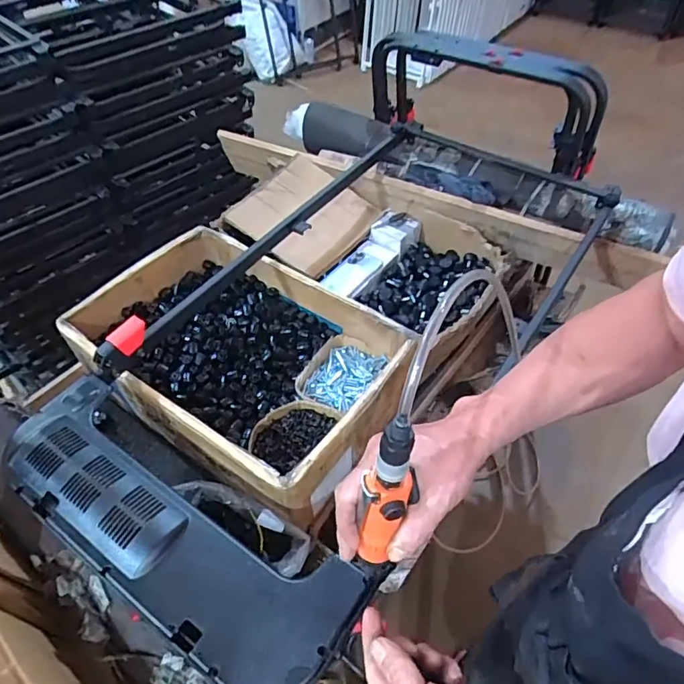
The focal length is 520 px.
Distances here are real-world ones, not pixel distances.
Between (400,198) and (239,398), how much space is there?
0.58m

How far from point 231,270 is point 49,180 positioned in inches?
31.34

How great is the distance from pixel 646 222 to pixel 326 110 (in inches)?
32.18

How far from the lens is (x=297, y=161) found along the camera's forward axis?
1210 millimetres

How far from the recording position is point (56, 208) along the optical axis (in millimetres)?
1475

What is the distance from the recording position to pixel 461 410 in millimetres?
480

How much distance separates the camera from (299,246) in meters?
1.08

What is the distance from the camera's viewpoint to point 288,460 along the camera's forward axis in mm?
827

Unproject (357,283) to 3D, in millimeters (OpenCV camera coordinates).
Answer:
(32, -123, 1090)

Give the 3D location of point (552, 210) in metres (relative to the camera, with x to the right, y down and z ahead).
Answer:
(0.426, -0.266, 1.045)

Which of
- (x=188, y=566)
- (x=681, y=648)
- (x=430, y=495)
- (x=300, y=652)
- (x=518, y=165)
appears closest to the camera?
(x=681, y=648)

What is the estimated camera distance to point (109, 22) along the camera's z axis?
2.23 m

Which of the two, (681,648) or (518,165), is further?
(518,165)

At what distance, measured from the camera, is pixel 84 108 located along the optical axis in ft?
4.39

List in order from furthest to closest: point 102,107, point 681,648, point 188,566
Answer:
point 102,107 → point 188,566 → point 681,648

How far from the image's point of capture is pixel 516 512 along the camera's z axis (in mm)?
1463

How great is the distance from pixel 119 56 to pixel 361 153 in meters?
0.73

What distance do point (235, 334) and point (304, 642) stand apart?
1.854 feet

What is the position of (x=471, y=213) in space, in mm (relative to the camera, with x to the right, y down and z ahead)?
(268, -266, 1071)

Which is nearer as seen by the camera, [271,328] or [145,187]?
[271,328]

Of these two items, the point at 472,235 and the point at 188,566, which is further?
the point at 472,235

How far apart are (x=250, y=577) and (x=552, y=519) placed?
3.842ft

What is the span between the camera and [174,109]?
1584 mm
